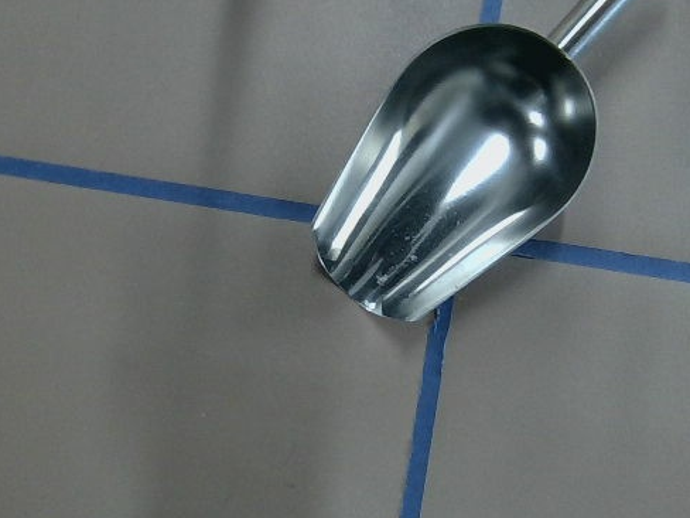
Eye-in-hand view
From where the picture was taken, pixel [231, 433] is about 34 cm away.
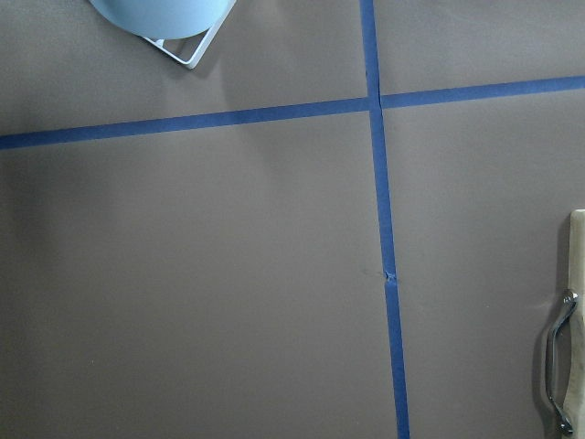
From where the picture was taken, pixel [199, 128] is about 31 cm away.
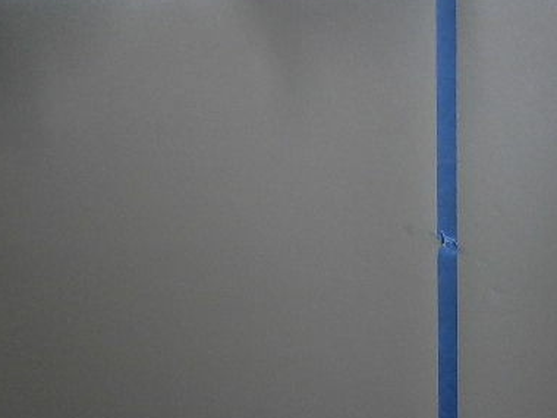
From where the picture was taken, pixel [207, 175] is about 34 cm away.
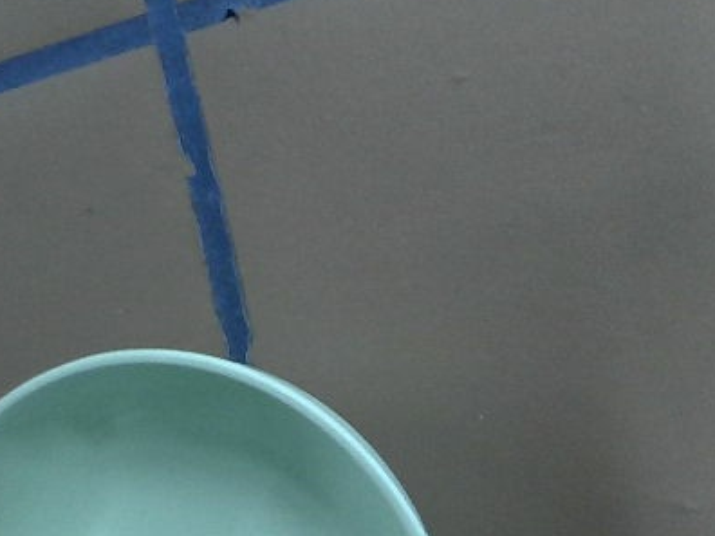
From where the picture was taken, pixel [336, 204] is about 24 cm away.
